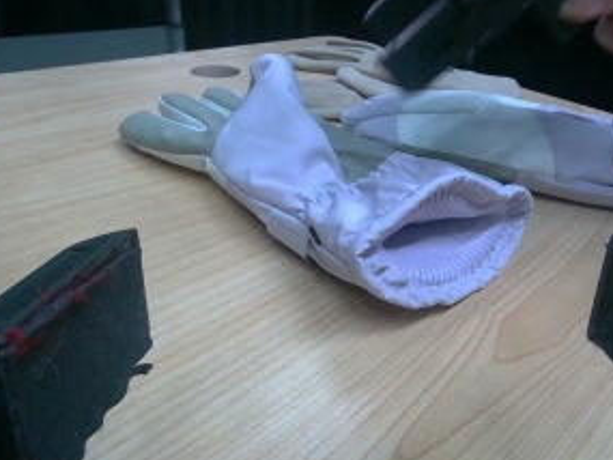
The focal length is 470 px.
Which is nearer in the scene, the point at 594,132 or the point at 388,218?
the point at 388,218

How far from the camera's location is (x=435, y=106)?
29.0 centimetres

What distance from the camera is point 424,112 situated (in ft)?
0.947

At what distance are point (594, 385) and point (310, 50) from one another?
44.1cm

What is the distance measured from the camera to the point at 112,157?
300mm

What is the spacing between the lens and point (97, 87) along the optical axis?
417 mm

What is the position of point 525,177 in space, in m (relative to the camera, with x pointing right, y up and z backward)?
(0.130, 0.031, -0.271)

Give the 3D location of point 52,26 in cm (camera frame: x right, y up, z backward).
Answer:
(-50.5, 40.6, -95.0)

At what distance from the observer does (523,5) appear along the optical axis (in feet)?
0.556

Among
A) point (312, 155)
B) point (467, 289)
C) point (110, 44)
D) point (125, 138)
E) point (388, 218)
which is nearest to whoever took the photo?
point (388, 218)

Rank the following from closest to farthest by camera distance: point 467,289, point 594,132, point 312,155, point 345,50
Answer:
point 467,289, point 312,155, point 594,132, point 345,50

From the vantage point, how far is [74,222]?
0.772 ft

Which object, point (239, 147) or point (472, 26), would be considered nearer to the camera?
point (472, 26)

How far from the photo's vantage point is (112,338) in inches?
2.98

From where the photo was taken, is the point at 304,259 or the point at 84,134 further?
the point at 84,134

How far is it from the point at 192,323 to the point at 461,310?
109mm

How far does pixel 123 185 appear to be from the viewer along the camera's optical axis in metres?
0.269

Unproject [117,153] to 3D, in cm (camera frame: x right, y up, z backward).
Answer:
(-12.1, 4.9, -30.4)

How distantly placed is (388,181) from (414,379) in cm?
8.5

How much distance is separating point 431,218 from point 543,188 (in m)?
0.128

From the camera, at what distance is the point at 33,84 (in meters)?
0.415

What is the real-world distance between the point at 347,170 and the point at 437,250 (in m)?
0.068
